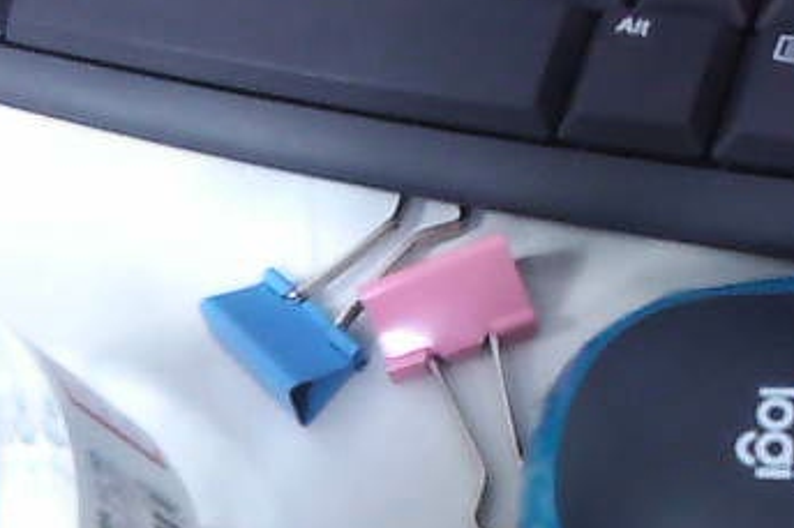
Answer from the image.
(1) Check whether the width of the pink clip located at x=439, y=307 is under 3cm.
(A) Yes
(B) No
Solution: A
